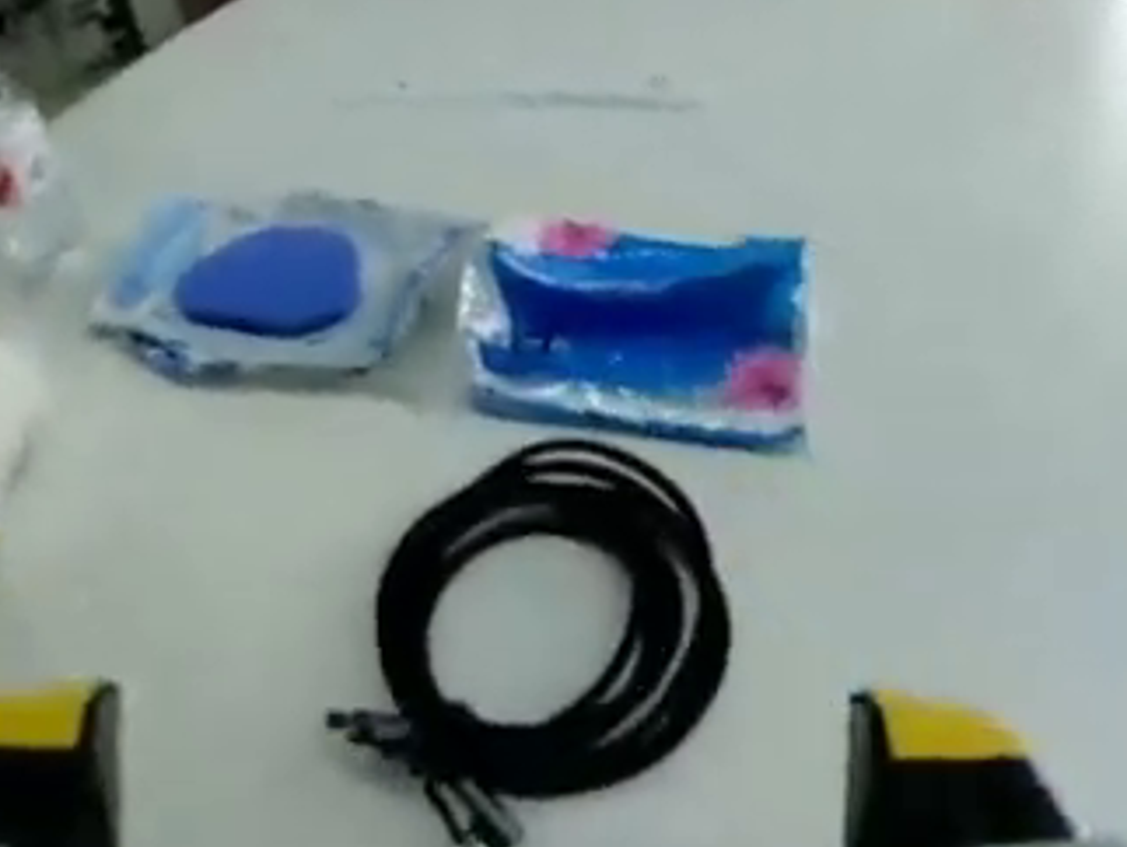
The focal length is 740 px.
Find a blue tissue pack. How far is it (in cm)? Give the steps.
Pixel: (614, 330)
Endpoints: (458, 317), (807, 347)
Size in pixels = sqrt((807 - 458)**2 + (347 - 317)**2) = 350 px
Actual size ~ 13.8 cm
Depth = focal length * actual size / size in pixels = 740 * 13.8 / 350 = 29.2 cm
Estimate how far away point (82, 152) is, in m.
0.636
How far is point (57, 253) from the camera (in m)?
0.451
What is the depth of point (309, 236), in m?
0.377
